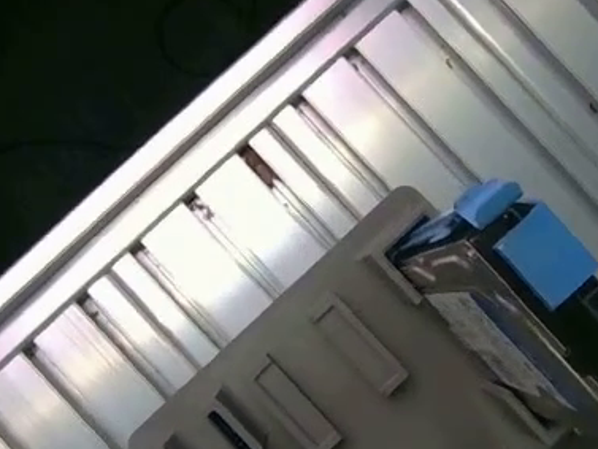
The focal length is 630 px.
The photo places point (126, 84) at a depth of 47.3 in.
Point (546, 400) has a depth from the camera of 9.9 in.
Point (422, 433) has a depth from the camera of 12.8 in.
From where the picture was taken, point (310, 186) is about 13.7 in away.
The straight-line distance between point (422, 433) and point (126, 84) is 40.5 in.
